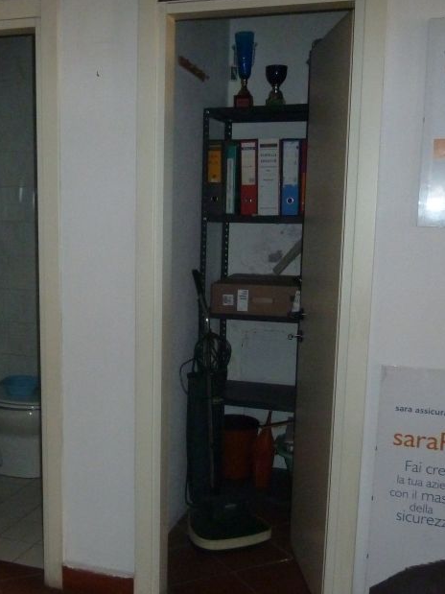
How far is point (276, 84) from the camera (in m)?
3.353
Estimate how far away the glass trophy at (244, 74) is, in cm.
344.1
